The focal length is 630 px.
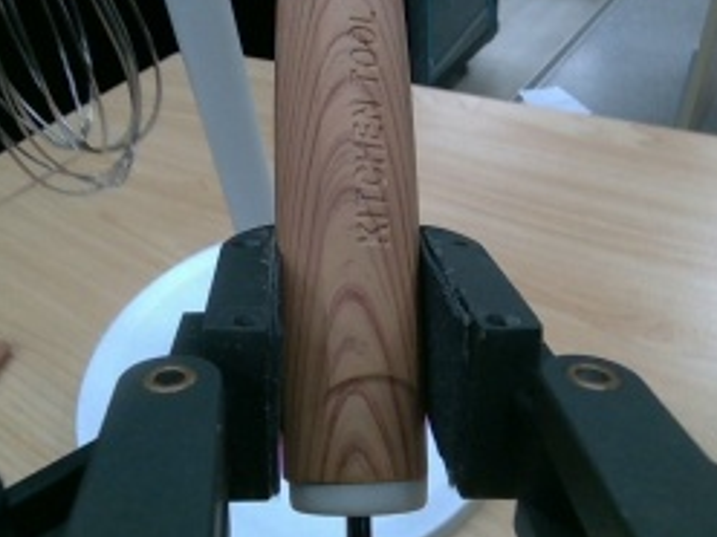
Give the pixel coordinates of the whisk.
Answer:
(47, 47)

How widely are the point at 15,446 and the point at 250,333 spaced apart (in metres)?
0.269

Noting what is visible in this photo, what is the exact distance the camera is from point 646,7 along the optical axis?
7.436 feet

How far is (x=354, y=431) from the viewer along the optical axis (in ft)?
0.285

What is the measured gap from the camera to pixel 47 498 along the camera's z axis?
63mm

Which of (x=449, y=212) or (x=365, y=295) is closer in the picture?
(x=365, y=295)

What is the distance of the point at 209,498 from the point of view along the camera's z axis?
2.11 inches

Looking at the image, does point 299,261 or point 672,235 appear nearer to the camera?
point 299,261

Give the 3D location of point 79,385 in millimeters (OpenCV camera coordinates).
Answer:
(-141, 59, 308)

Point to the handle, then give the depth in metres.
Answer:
[351, 206], 0.093 metres

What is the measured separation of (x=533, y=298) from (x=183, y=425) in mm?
286

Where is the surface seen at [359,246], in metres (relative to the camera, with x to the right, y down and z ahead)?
(0.000, -0.003, 0.092)

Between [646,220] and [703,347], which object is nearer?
[703,347]

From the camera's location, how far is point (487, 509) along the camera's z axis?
24.6 centimetres

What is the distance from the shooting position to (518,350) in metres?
0.076

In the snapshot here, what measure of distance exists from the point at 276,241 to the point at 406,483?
41mm

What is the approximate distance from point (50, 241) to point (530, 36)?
2111 mm

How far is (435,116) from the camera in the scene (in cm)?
47.9

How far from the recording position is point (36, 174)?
1.568 ft
